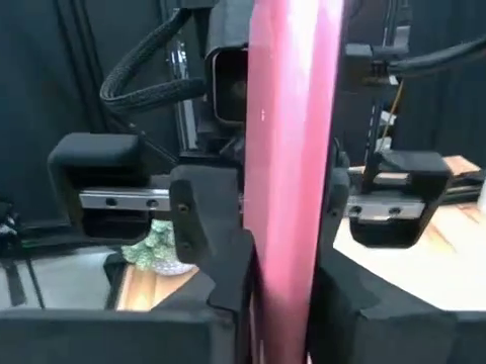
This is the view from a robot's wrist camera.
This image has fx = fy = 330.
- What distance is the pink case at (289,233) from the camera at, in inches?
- Somewhere near 2.8 in.
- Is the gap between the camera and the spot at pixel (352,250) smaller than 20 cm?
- no
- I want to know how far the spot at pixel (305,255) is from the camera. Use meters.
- Roughly 0.072 m from the viewpoint.
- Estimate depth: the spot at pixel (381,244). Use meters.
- I'd say 0.171 m.
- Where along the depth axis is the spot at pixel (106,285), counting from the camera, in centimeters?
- Approximately 51.0 cm.
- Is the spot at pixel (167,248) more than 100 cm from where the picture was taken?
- no
